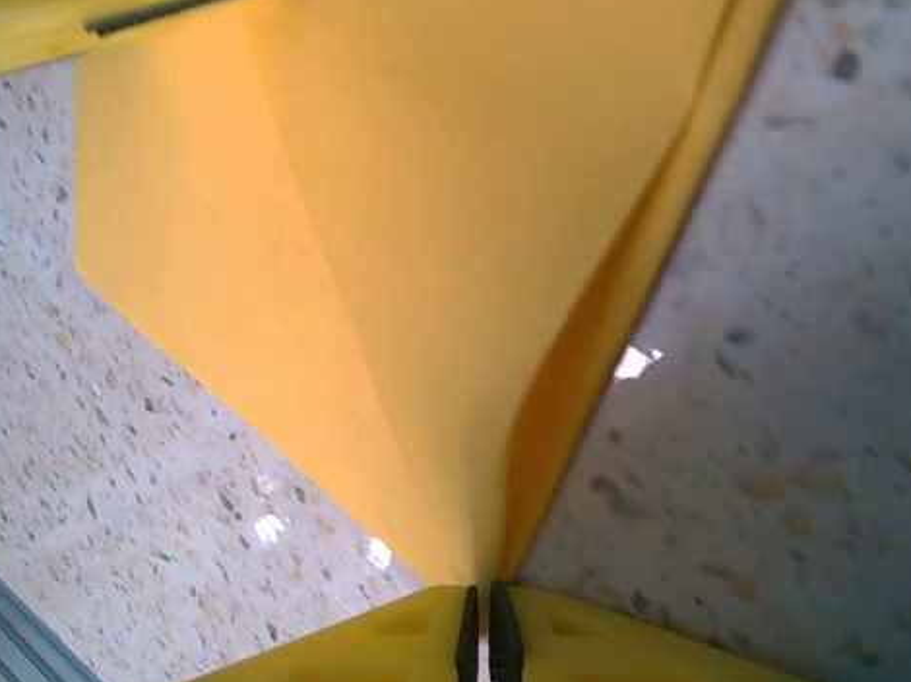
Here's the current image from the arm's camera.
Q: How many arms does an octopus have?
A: An octopus has eight arms.
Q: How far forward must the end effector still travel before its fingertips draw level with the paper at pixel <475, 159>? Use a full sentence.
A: Looking down the gripper's axis, the fingertips are behind the paper at pixel <475, 159> by 0.007 m.
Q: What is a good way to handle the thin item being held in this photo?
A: Grip it lightly and move it slowly so it doesn't tear or crease.
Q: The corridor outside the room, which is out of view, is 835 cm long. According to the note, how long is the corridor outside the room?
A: The corridor is 835 cm long.
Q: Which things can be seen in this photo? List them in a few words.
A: Folded orange paper, yellow gripper fingers, speckled surface
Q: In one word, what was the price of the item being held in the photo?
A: Unknown
